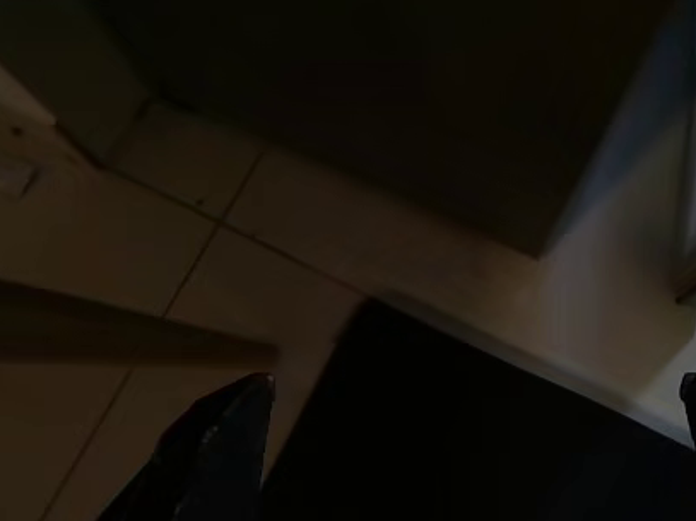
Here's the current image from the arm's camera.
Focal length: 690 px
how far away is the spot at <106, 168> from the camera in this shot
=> It's roughly 83.0 centimeters from the lens.
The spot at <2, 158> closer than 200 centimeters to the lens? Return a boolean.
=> True
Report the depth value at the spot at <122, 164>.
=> Close to 82.7 centimeters.
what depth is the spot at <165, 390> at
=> 72.1 centimeters, roughly.
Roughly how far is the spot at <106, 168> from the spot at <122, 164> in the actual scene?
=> The distance is about 1.8 centimeters.
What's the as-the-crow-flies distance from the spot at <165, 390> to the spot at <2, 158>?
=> Around 35.5 centimeters.
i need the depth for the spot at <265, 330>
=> Depth: 72.8 centimeters.
